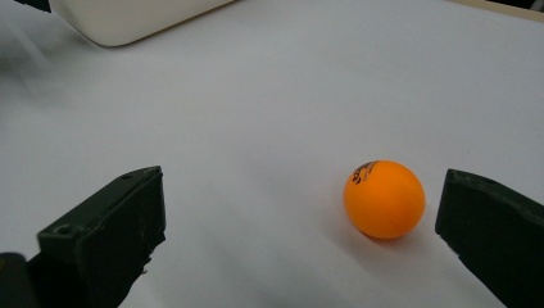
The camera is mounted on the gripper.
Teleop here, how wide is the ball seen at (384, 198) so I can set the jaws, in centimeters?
The ball seen at (384, 198): about 3.9 centimeters.

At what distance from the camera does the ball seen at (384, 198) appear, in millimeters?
Somewhere near 131 millimeters.

